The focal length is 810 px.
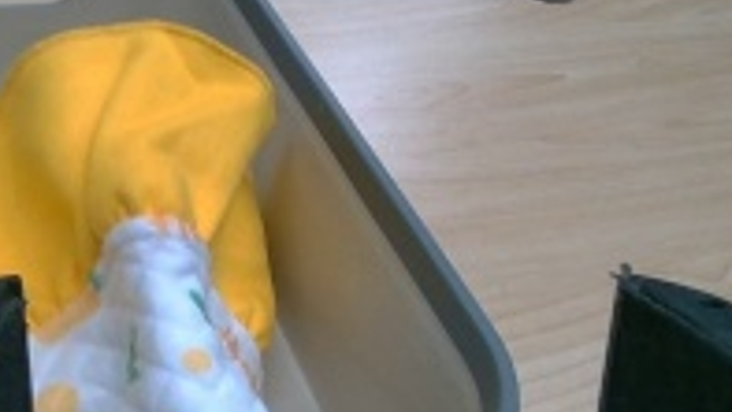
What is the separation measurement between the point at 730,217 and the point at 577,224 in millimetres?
93

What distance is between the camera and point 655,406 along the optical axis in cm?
9.3

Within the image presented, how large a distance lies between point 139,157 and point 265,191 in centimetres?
8.6

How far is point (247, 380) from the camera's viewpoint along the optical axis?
0.191 m

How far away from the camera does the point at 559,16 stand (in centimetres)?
57.2

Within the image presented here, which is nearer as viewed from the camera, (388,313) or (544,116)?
(388,313)

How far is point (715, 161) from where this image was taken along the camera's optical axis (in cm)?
48.1

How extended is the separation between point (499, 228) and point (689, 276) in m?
0.090

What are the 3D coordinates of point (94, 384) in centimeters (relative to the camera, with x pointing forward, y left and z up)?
(20.4, 7.2, -4.7)

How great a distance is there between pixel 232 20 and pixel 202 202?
114 millimetres

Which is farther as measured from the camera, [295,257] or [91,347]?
[295,257]

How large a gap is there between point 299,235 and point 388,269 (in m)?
0.051

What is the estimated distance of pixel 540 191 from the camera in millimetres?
415

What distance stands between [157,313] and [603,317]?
22.7 cm

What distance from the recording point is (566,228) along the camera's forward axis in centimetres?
39.8

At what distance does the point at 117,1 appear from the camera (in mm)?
336

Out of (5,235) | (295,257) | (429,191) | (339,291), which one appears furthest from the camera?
(429,191)

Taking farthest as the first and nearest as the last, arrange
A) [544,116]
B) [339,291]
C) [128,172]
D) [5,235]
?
1. [544,116]
2. [339,291]
3. [5,235]
4. [128,172]

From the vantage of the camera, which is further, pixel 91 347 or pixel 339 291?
pixel 339 291

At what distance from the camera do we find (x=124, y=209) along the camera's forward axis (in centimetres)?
20.3

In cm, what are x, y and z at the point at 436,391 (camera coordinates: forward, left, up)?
(21.7, -1.8, -5.0)

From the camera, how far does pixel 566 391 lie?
0.321 metres

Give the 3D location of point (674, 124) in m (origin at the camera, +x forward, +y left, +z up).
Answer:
(0.501, -0.173, 0.045)
